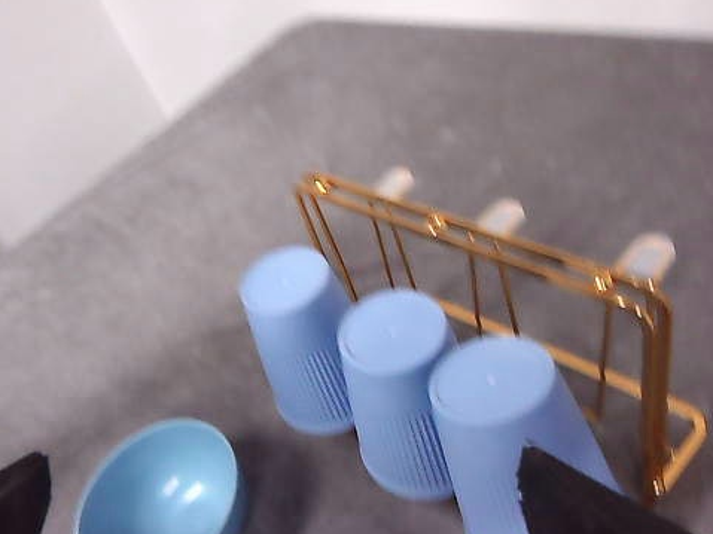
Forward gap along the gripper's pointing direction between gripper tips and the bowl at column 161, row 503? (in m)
0.31 m.

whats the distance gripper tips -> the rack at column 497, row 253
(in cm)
23 cm.

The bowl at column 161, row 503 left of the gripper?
Yes.

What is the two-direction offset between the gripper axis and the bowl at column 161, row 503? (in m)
0.09 m to the left, 0.24 m down.

